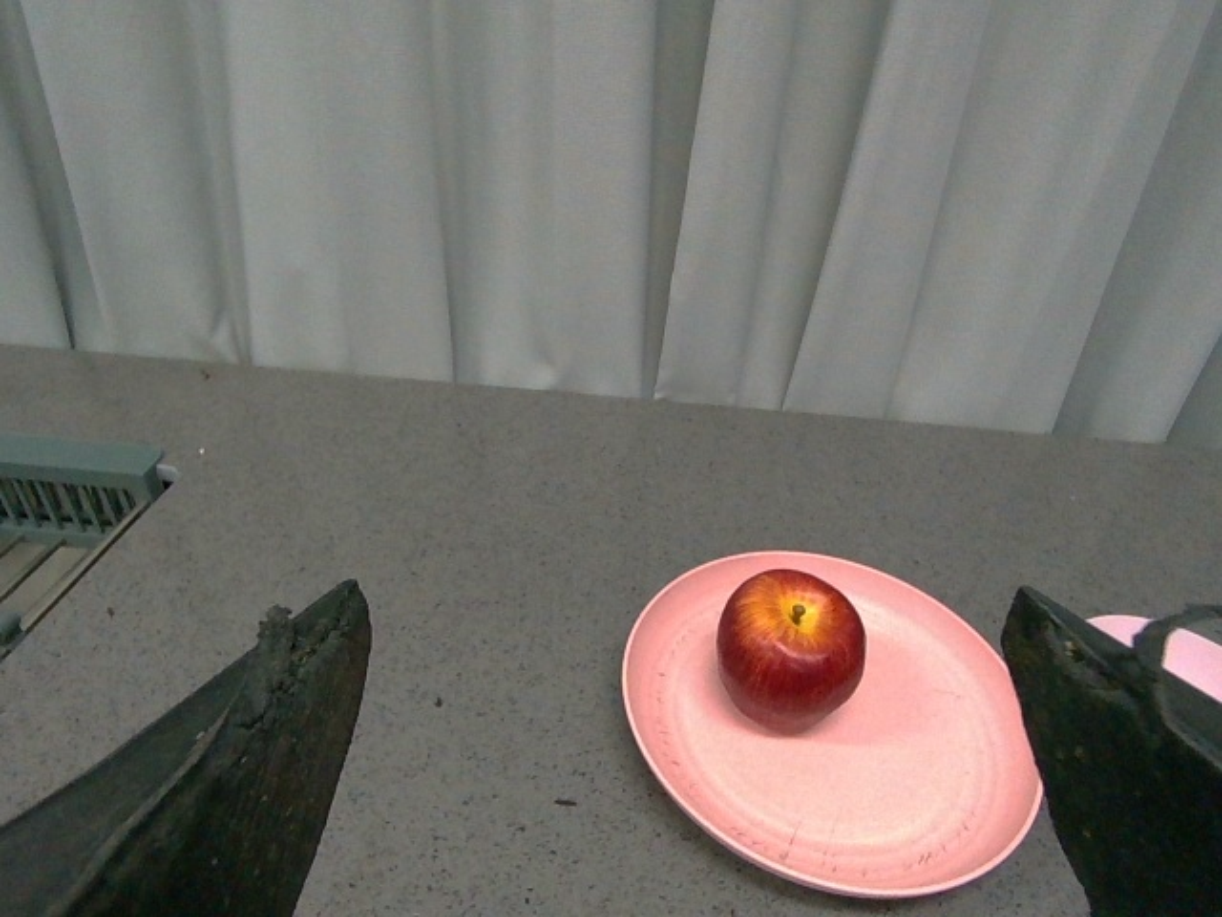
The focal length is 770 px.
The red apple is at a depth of thirty-nine centimetres.
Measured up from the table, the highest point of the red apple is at eight centimetres.
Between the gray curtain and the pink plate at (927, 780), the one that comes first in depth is the pink plate.
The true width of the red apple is eight centimetres.
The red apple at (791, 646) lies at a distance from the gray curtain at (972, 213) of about forty-five centimetres.
